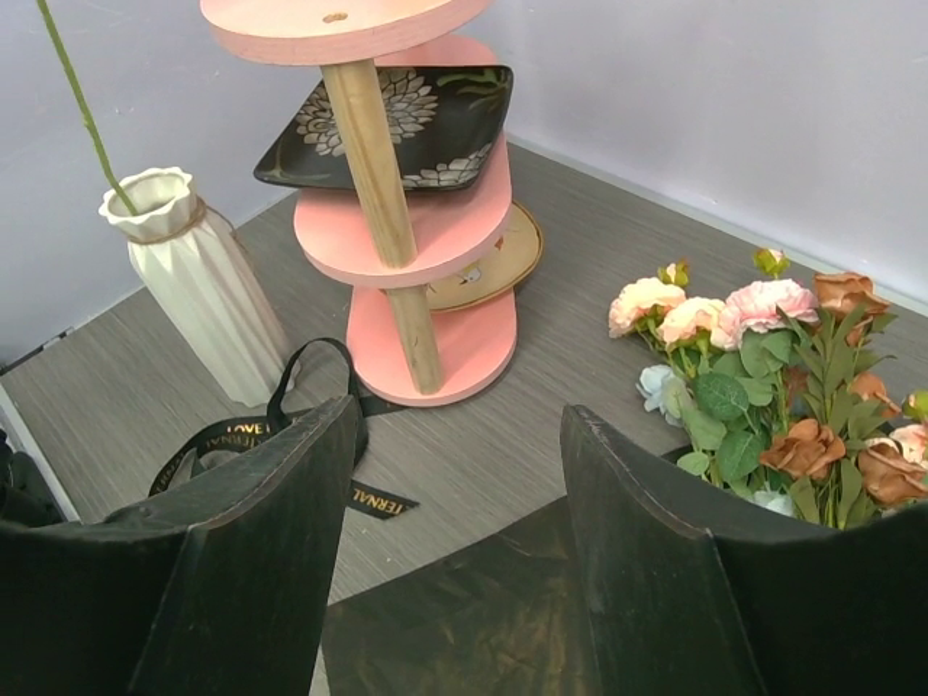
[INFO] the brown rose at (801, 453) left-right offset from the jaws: right 23 cm
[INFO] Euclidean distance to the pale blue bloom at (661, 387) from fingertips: 40 cm
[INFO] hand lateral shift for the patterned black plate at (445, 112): left 2 cm
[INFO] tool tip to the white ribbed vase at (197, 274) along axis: 25 cm
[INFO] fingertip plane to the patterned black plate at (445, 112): 41 cm
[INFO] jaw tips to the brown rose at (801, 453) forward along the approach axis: 11 cm
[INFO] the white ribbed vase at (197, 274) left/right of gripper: left
